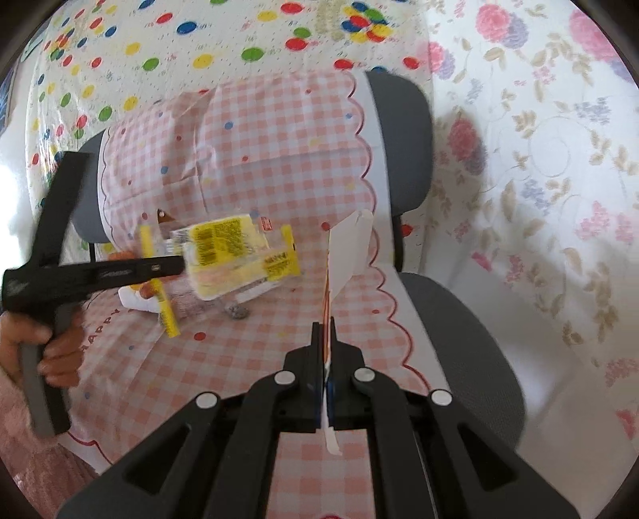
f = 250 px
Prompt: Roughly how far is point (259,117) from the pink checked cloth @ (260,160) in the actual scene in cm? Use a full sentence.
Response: Point (259,117) and the pink checked cloth @ (260,160) sit about 8 centimetres from each other.

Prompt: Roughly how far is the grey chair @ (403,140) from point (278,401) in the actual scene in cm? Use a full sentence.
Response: The grey chair @ (403,140) and point (278,401) sit about 39 centimetres from each other.

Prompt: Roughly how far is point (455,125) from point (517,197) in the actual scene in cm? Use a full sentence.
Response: Point (455,125) and point (517,197) sit about 25 centimetres from each other.

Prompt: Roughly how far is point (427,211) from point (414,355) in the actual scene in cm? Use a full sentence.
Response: Point (427,211) and point (414,355) sit about 57 centimetres from each other.

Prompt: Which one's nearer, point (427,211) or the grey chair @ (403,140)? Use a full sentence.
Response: In this photo, of point (427,211) and the grey chair @ (403,140), the one closer to the camera is the grey chair @ (403,140).

